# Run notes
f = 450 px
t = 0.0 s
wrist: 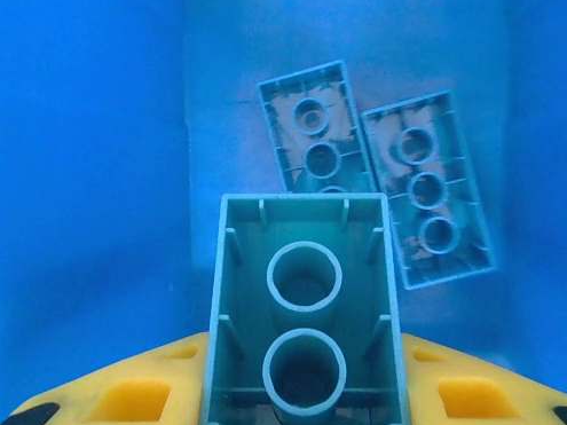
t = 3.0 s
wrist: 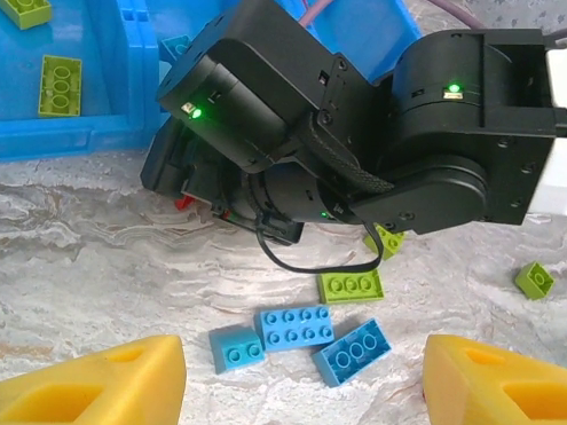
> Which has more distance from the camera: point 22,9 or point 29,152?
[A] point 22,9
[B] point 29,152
[A] point 22,9
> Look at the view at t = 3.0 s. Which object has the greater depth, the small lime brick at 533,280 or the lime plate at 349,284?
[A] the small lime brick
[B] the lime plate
[A] the small lime brick
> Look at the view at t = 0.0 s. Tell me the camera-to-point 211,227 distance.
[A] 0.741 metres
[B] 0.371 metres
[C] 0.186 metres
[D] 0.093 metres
[C] 0.186 metres
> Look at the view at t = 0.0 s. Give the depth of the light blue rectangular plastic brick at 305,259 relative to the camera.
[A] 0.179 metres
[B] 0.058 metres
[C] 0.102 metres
[C] 0.102 metres
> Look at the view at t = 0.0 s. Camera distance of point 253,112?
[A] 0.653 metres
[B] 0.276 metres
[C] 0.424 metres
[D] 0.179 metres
[D] 0.179 metres
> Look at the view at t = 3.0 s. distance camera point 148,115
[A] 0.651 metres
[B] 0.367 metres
[B] 0.367 metres
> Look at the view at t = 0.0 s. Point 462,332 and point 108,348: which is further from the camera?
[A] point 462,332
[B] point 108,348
[A] point 462,332
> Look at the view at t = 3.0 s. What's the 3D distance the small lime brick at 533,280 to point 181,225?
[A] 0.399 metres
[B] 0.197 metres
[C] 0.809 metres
[A] 0.399 metres
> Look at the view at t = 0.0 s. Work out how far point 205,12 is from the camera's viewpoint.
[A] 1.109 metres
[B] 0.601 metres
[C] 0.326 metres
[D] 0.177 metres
[D] 0.177 metres
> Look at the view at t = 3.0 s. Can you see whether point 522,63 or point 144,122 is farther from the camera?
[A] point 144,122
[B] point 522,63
[A] point 144,122
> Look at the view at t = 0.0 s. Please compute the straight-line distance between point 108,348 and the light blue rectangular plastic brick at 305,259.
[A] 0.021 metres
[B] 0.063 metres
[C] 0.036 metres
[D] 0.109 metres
[B] 0.063 metres
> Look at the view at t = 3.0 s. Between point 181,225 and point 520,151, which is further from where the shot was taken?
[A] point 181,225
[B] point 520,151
[A] point 181,225
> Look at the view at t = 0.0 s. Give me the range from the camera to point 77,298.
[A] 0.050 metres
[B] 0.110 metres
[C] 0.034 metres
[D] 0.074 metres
[B] 0.110 metres
